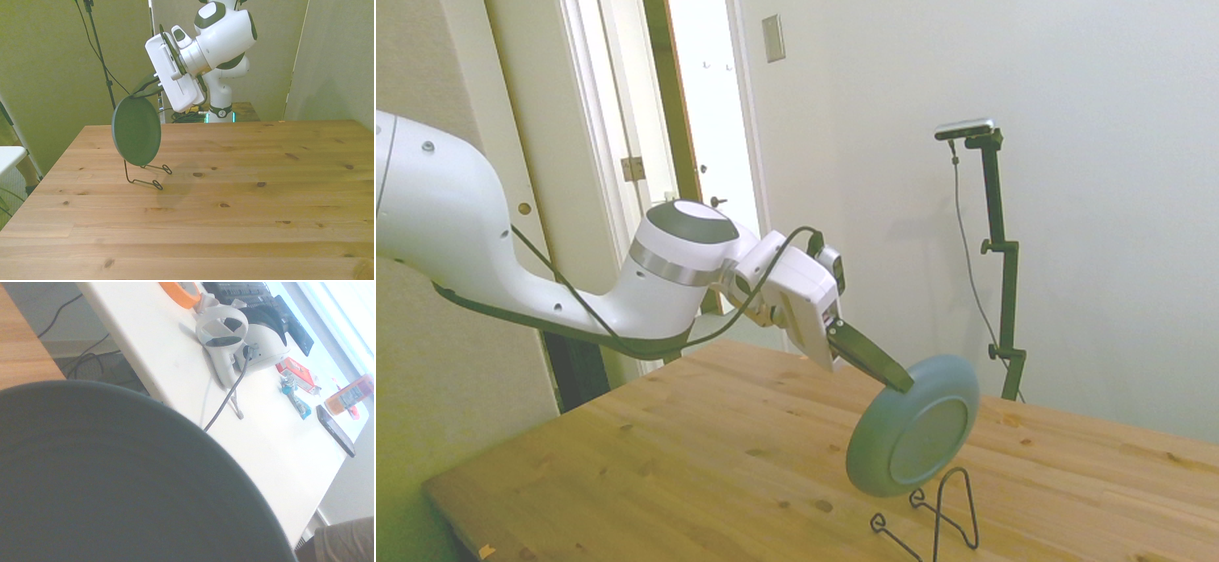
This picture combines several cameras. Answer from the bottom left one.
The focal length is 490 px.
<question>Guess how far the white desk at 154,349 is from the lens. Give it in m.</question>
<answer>About 0.724 metres</answer>
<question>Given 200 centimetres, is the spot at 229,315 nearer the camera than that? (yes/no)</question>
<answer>Yes</answer>
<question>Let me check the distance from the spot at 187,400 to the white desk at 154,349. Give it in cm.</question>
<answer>About 9.1 centimetres</answer>
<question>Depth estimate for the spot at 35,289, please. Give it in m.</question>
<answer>About 1.390 metres</answer>
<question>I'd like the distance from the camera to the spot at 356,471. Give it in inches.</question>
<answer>About 77.6 inches</answer>
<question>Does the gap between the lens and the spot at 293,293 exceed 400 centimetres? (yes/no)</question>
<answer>No</answer>
